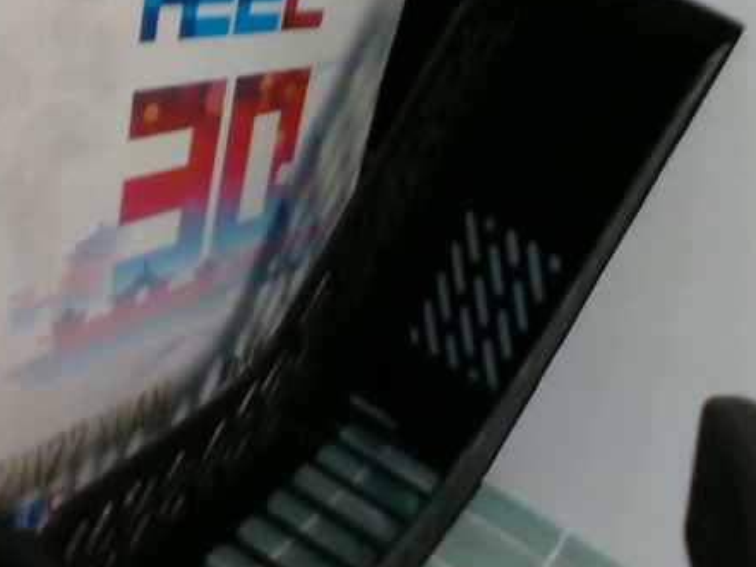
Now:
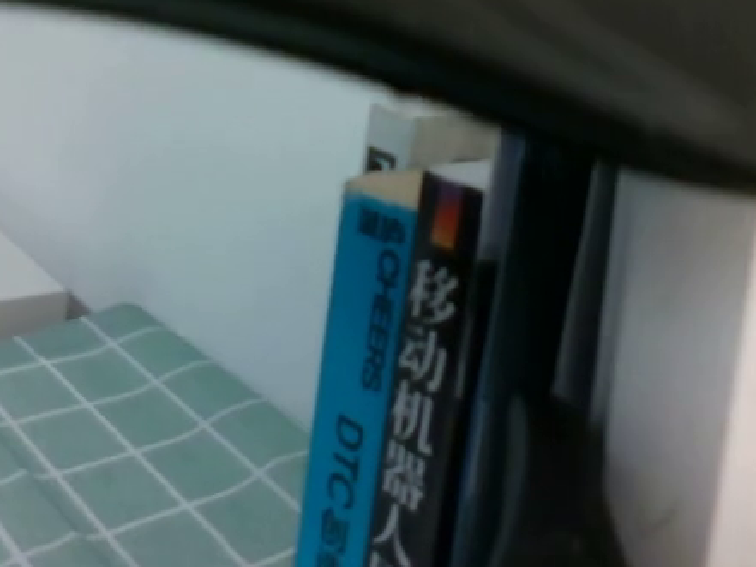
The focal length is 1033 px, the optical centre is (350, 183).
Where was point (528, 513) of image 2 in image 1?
on the gripper
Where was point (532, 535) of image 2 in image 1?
on the gripper
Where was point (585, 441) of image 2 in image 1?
on the gripper
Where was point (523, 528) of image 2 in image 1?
on the gripper
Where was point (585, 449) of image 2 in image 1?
on the gripper
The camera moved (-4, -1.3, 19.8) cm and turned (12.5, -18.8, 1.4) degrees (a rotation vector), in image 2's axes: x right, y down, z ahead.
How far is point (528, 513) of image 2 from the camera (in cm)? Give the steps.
Match in image 1: it moves with the camera, so can't triangulate
Depth ≈ 8.6 cm
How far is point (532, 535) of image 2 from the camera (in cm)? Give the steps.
Match in image 1: it moves with the camera, so can't triangulate
Depth ≈ 8.3 cm
